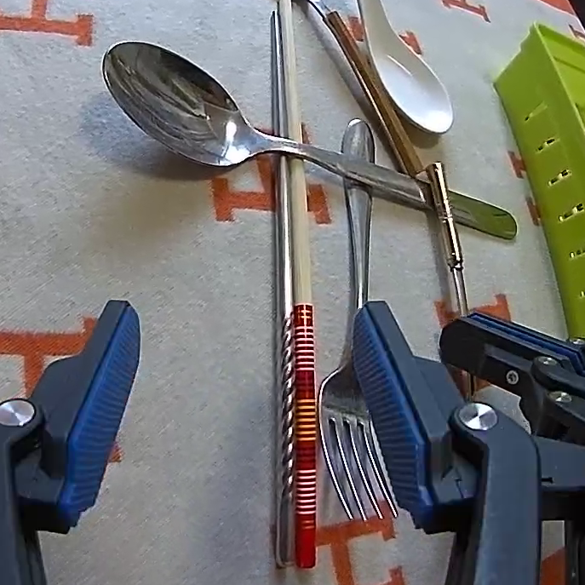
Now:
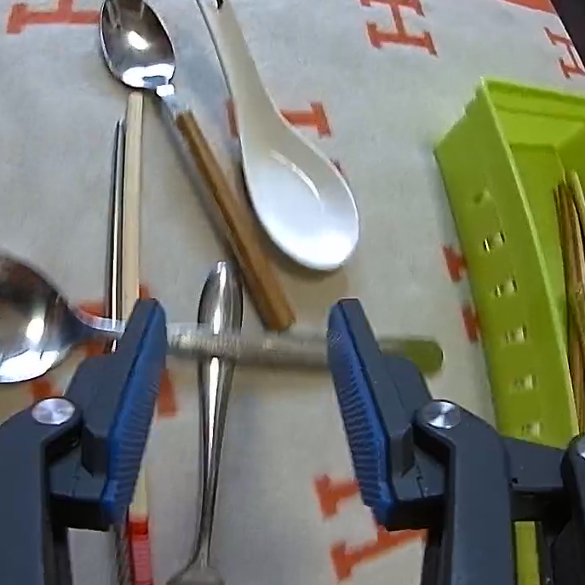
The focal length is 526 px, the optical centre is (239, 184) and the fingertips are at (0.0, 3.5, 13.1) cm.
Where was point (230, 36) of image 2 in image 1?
out of view
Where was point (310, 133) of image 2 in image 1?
[411, 49]
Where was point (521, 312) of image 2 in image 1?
[576, 192]
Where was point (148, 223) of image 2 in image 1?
[302, 82]
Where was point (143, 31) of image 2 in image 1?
out of view
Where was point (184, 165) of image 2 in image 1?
[327, 49]
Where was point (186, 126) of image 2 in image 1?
[334, 21]
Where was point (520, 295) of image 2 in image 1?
[574, 178]
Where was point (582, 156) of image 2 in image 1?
out of view
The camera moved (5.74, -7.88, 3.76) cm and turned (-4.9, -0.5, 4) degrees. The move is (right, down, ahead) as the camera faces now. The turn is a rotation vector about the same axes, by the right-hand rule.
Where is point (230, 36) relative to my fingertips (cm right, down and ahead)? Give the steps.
In image 1: out of view, so can't triangulate
Depth by eye: about 19.6 cm
Right of the camera: about -0.3 cm
Down from the camera: about -5.7 cm
From the fingertips = (right, down, depth) - fingertips = (-0.3, -5.7, 19.6) - (0.0, 3.5, 13.1) = (-0.3, -9.2, 6.5) cm
If I closed now, would that point be between the fingertips? no
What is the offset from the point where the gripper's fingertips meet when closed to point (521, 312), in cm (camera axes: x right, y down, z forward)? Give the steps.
In image 1: (576, 192)
Lens distortion: too large to triangulate
Depth by eye: about 18.4 cm
Right of the camera: about 11.3 cm
Down from the camera: about 5.1 cm
From the fingertips = (right, down, depth) - fingertips = (11.3, 5.1, 18.4) - (0.0, 3.5, 13.1) = (11.3, 1.6, 5.3) cm
If I closed now, would that point be between the fingertips? no
